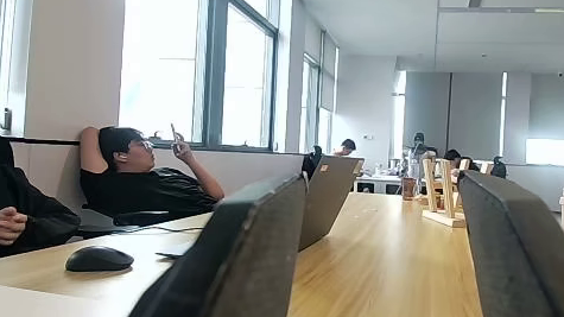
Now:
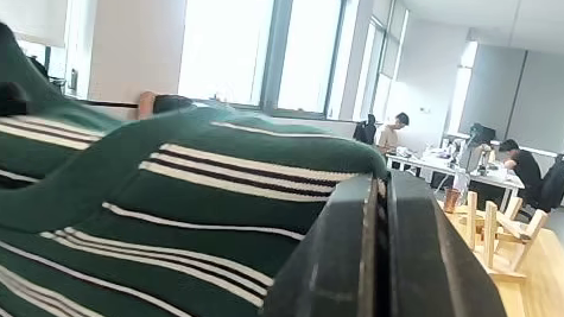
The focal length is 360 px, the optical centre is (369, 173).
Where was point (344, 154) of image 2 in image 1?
moved
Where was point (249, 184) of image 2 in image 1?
out of view
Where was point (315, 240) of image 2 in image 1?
on the gripper
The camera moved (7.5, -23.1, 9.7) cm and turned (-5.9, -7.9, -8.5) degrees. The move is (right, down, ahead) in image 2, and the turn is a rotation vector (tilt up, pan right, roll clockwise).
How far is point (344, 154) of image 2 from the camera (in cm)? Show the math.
Match in image 1: it moved, so can't triangulate
Estimated depth ≈ 10.8 cm
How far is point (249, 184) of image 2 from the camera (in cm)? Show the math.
Match in image 1: out of view, so can't triangulate
Estimated depth ≈ 11.2 cm
